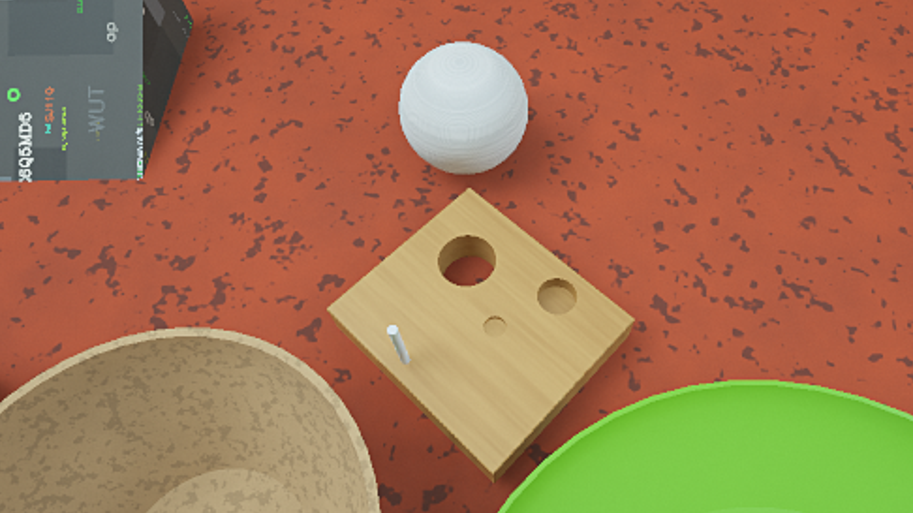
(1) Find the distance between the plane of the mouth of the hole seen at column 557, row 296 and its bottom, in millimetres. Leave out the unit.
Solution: 9
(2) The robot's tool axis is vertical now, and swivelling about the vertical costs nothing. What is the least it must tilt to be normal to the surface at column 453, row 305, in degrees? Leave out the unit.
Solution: 0
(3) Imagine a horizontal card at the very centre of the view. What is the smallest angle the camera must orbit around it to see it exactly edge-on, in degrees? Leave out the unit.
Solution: 61
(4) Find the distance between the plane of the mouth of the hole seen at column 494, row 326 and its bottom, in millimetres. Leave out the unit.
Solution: 3
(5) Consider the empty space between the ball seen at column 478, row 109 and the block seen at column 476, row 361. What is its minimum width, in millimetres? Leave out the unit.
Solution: 9
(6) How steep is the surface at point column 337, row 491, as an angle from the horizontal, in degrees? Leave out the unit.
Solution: 58
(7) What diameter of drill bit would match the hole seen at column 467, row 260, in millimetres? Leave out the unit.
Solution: 28
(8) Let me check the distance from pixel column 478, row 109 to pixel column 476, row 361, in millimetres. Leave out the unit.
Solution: 117
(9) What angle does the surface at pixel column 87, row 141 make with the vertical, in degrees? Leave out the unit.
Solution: 62
